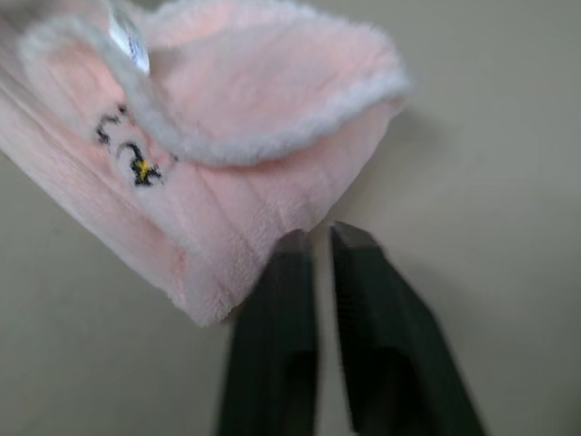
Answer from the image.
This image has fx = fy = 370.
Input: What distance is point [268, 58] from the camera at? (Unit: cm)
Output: About 12.2 cm.
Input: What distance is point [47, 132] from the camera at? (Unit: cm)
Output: About 12.8 cm.
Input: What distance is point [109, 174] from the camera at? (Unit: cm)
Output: About 12.0 cm.
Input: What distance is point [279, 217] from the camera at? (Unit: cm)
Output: About 9.9 cm.
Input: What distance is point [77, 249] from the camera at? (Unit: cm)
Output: About 12.8 cm.
